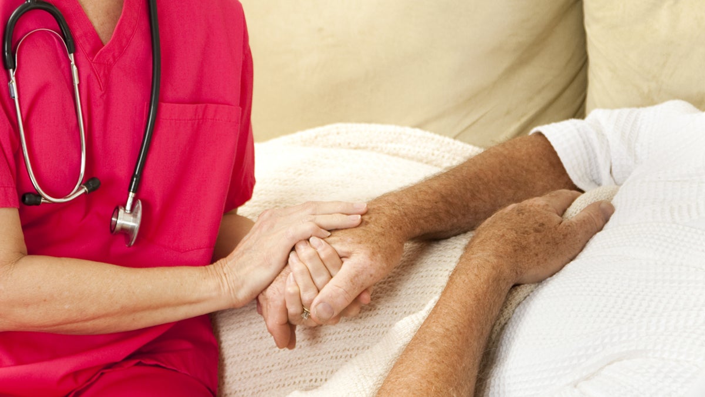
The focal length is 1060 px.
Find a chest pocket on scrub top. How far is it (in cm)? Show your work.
Location: (189, 174)
Opposite edges: (172, 249), (204, 104)
Apparent span = √((204 - 172)² + (249 - 104)²) = 148 px
Actual span ≈ 17.4 cm
Depth = focal length · actual span / apparent span = 1060 · 17.4 / 148 = 124.6 cm
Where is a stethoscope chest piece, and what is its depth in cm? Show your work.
Location: (127, 222)
Opposite edges: (124, 243), (135, 200)
Apparent span = √((135 - 124)² + (243 - 200)²) = 44 px
Actual span ≈ 4.9 cm
Depth = focal length · actual span / apparent span = 1060 · 4.9 / 44 = 118.0 cm
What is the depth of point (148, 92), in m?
1.21
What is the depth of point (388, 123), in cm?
164.6
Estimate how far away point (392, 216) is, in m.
1.26
